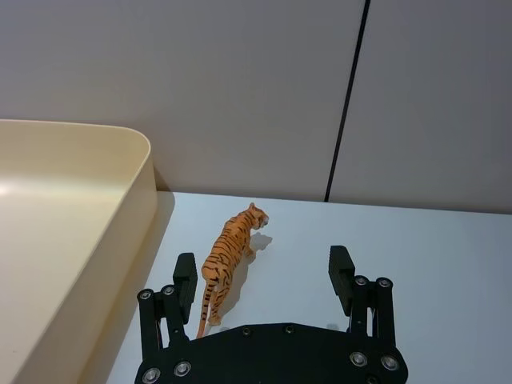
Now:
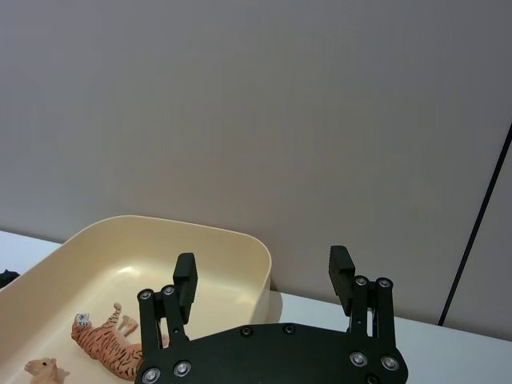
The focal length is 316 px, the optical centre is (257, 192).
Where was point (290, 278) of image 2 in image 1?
[181, 176]
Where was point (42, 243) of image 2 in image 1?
out of view
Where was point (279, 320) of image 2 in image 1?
[171, 216]
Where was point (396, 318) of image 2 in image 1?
[286, 201]
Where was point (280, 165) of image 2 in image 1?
[147, 36]
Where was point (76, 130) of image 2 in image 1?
out of view
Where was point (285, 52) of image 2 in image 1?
out of view
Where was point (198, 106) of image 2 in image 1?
out of view
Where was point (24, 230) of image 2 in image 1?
out of view
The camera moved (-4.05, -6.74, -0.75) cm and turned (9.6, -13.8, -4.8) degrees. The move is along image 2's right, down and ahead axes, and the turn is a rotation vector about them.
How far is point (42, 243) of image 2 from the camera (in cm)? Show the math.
Same point in image 1: out of view, so can't triangulate
Depth ~ 50.2 cm
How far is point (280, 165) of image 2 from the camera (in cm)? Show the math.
Same point in image 1: (147, 36)
Lens distortion: small
Corrected for the turn = (147, 36) rotated by (-9.6, 13.8, 4.8) degrees = (241, 98)
Shift in y = 98 - 165 = -67 px
Pixels from centre = 98 - 192 = -94 px
Depth = (focal length * move down - pixels from centre * move ahead) / shift = (316 * (-6.74) - (-94) * (-0.75)) / (-67) = (-2129.84 - 70.5) / (-67) = -2200.34 / (-67) = 32.8 cm
